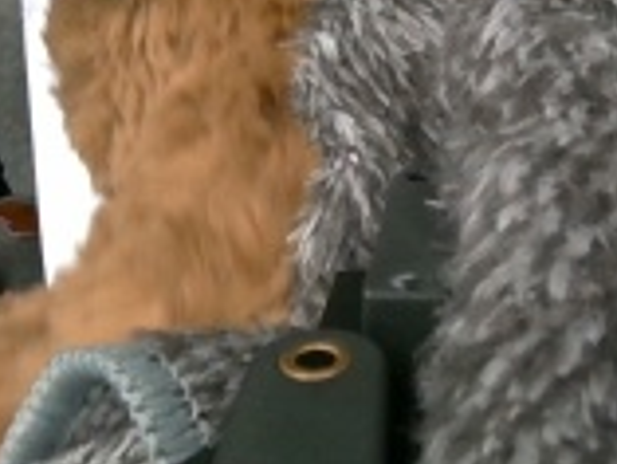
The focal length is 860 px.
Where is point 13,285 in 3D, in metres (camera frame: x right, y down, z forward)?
(-0.114, 0.020, 0.370)

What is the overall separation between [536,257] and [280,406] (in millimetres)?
24

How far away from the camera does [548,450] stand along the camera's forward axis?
0.203ft

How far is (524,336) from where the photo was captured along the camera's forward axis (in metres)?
0.068

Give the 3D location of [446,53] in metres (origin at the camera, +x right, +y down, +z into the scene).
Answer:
(0.016, -0.021, 0.098)

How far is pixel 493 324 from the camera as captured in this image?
7.0 centimetres

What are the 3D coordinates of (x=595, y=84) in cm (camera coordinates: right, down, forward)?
(2.9, -1.5, 8.1)

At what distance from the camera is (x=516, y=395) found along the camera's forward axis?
0.213 ft

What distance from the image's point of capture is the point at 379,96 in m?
0.112

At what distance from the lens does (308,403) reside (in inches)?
2.72

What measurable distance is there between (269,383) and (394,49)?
5.7 centimetres

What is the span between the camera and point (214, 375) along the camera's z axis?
0.099 m

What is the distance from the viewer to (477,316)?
0.235ft

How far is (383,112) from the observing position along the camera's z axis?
11.1 centimetres
